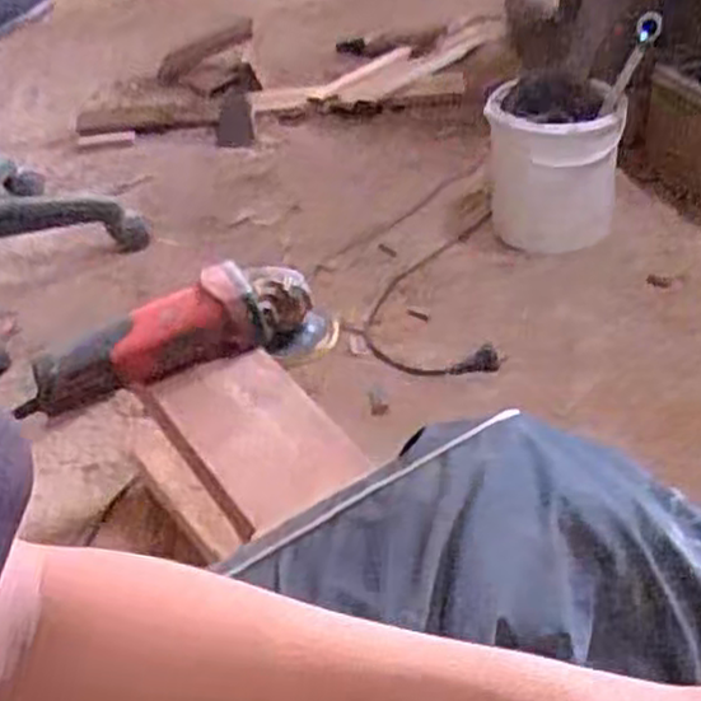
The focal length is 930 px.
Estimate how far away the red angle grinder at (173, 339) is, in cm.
88.6
